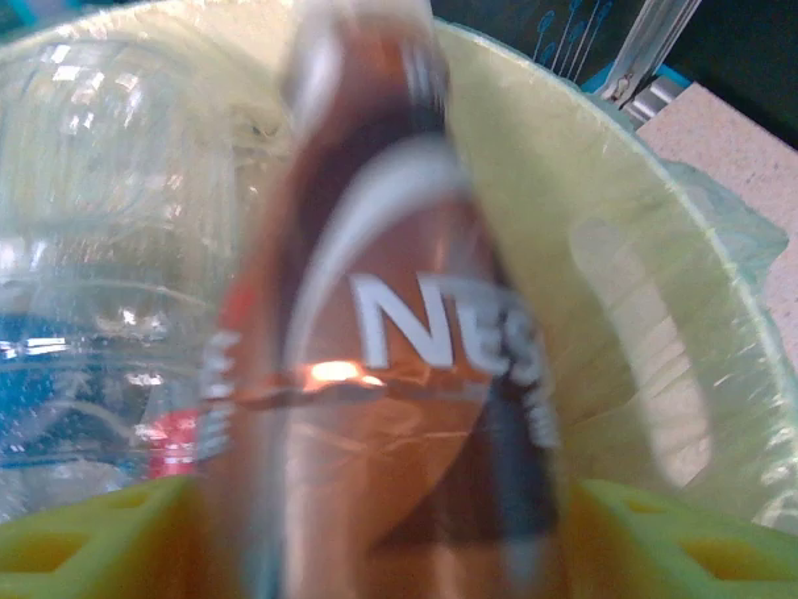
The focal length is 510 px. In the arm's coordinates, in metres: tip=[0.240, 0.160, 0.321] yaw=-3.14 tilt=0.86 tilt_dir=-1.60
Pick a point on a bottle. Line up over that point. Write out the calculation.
Bottle: at (378, 421)
Spot straight below the gripper: (383, 503)
Offset right in the image ≈ -0.002 m
Offset up in the image ≈ 0.011 m
Image right, in the arm's axes = (cos(yaw), sin(yaw)) = (cos(-3.14), sin(-3.14)) = (-1.000, -0.002)
Image up, in the arm's axes = (-sin(yaw), cos(yaw)) = (0.002, -1.000)
Move = offset right × image right + offset up × image up = -0.002 × (-1.000, -0.002) + 0.011 × (0.002, -1.000) = (0.002, -0.011) m
New position = tip + move = (0.240, 0.160) + (0.002, -0.011) = (0.242, 0.149) m
Distance to move = √(0.002² + (-0.011)²) = 0.011 m
Lined up before the move (within 0.02 m)? 0.011 < 0.02, so yes
